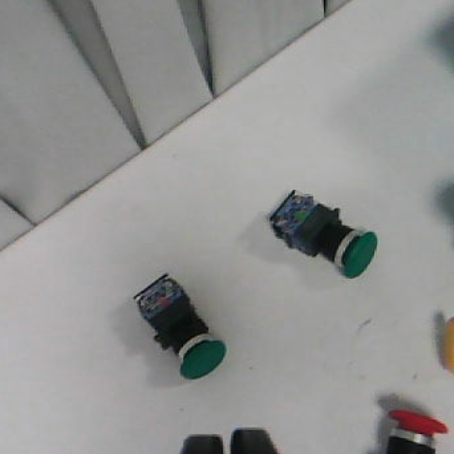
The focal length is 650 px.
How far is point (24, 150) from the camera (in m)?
0.50
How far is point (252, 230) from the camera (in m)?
0.55
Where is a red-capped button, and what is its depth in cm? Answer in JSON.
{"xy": [410, 420], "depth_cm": 42.2}
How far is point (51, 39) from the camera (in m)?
0.42
